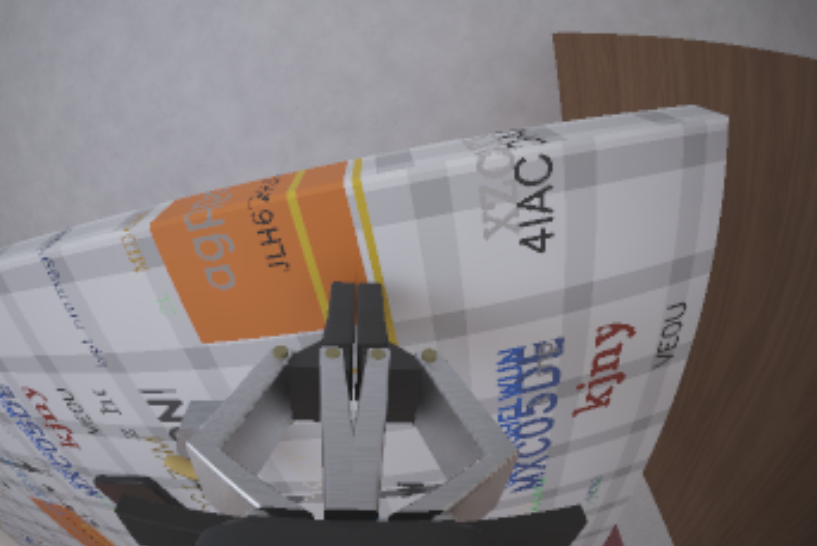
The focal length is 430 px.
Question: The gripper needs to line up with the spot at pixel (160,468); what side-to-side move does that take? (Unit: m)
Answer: From here, 0.132 m left.

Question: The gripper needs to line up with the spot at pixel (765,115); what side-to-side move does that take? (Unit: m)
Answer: From here, 0.389 m right.

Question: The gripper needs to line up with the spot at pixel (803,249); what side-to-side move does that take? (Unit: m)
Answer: From here, 0.410 m right.

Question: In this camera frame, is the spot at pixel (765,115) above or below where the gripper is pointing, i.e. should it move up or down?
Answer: Camera frame says up.

